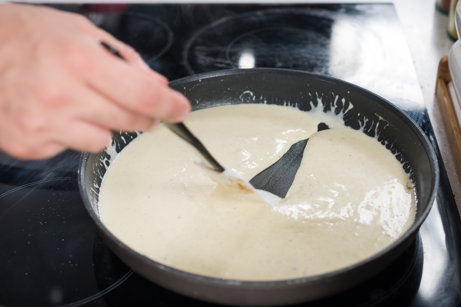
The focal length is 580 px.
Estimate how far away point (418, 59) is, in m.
0.660
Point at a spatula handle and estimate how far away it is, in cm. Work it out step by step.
Pixel: (179, 127)
Opposite edges: (102, 41), (220, 172)
Span in pixels = sqrt((220 - 102)^2 + (172 - 41)^2) = 176 px
Real span: about 12.5 cm
Distance from the camera = focal length * real span / span in pixels = 580 * 12.5 / 176 = 41.2 cm
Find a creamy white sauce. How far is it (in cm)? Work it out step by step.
Pixel: (242, 228)
Opposite edges: (99, 196), (412, 196)
Span in pixels = 412 - 99 = 313 px
Real span: about 26.3 cm
Distance from the camera = focal length * real span / span in pixels = 580 * 26.3 / 313 = 48.7 cm
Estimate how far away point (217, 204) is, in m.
0.485
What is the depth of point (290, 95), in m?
0.588
